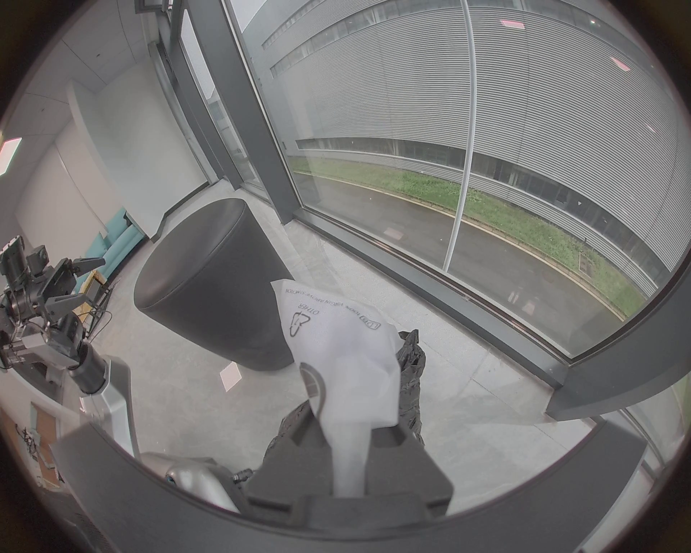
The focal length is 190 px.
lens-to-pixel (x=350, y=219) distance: 81.1 centimetres
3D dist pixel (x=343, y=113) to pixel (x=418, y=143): 24.8 centimetres
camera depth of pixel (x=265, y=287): 37.2 centimetres
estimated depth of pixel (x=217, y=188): 220.7 centimetres
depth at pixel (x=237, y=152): 145.2 centimetres
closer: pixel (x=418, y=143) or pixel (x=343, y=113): pixel (x=418, y=143)
